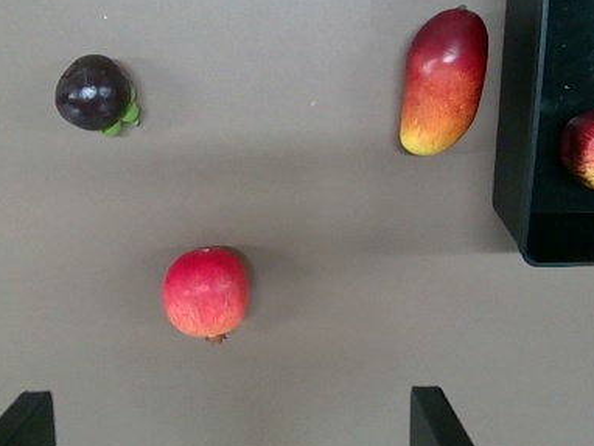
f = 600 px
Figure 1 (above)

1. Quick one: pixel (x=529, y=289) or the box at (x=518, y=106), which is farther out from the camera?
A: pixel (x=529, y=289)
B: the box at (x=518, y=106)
A
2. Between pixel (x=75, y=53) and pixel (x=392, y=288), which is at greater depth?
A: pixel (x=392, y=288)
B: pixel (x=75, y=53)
A
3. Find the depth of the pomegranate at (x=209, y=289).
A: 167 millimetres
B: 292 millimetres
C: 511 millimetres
C
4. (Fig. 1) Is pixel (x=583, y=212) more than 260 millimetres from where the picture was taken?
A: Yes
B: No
A
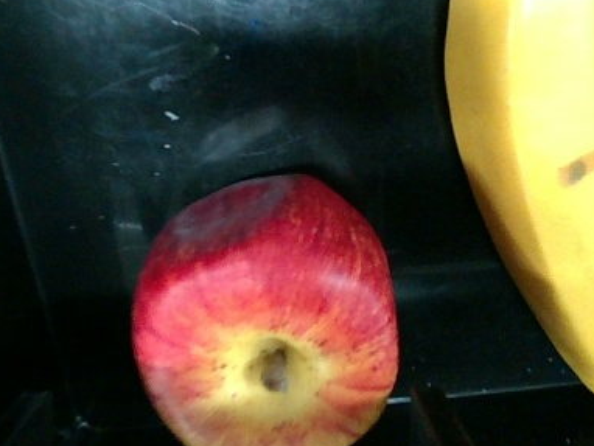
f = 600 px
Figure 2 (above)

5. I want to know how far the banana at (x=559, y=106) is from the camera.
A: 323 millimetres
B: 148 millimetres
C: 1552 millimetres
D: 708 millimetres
B
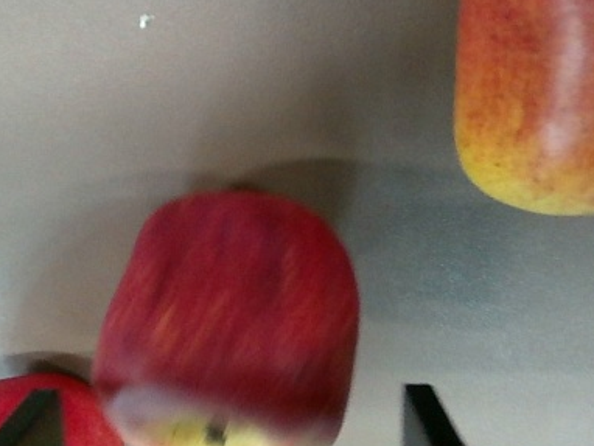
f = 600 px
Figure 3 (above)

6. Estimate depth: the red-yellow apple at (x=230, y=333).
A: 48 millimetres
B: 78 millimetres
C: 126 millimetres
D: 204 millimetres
C
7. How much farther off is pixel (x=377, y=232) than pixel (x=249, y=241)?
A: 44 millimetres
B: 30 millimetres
A
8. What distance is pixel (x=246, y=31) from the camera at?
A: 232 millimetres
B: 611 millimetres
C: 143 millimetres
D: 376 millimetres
C
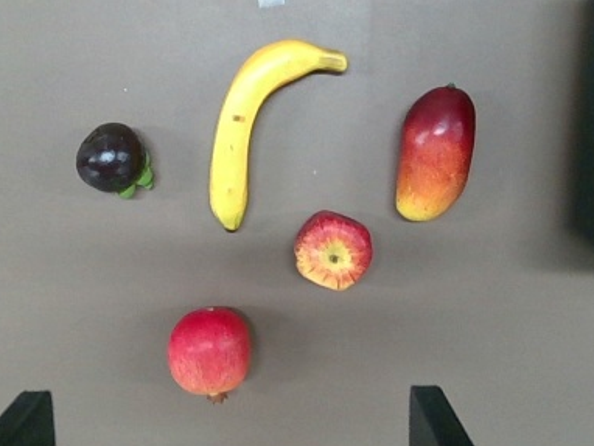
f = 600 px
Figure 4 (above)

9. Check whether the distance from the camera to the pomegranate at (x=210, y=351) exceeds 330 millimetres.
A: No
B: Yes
B
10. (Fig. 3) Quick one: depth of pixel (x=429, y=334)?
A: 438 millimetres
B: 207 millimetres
B
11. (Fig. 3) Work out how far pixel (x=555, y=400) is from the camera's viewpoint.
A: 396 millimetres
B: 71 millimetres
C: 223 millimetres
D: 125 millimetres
C
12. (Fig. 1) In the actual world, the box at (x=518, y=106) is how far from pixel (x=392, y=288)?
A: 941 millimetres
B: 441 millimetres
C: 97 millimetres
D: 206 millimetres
D
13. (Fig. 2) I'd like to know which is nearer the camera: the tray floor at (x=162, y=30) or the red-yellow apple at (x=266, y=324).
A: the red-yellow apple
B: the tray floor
A
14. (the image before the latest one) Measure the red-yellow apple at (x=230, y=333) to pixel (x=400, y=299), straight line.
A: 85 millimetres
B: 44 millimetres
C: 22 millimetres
A
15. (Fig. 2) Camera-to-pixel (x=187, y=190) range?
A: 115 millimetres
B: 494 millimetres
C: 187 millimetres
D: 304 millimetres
C
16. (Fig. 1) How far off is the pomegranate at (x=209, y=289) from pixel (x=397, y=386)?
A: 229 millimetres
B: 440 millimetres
A
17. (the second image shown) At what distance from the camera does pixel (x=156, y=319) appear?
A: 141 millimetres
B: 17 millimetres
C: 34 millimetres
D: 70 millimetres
A
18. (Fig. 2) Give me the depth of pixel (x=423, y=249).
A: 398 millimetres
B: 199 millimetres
B
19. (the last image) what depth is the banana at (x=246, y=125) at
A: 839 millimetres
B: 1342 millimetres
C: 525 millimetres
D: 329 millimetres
C
